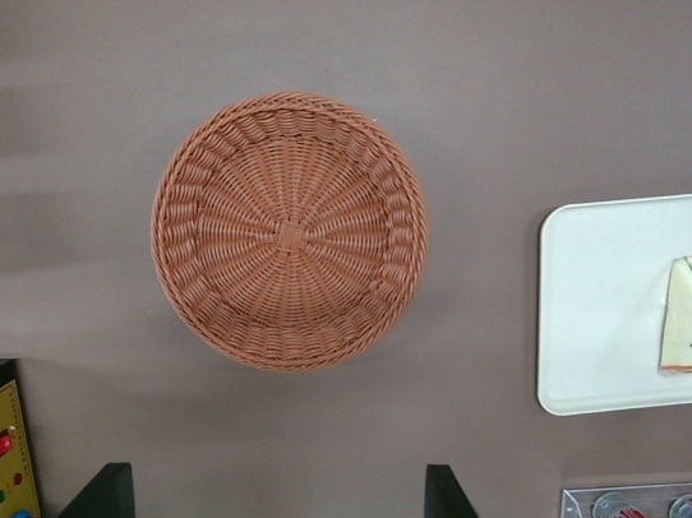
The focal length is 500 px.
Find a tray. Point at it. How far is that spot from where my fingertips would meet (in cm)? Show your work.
Where the fingertips would meet: pixel (283, 471), depth ≈ 16.3 cm
Tray: pixel (598, 306), depth ≈ 60.6 cm
Ahead = object depth − fingertip depth = 60.6 − 16.3 = 44.3 cm
Right of the fingertips ≈ 35.4 cm
Down from the fingertips ≈ -6.0 cm
Straight-line distance = √(ahead² + right² + down²) = √(44.3² + 35.4² + (-6.0)²) = 57.0 cm
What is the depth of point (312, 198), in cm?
55.5
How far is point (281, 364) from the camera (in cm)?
55.5
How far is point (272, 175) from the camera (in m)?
0.55
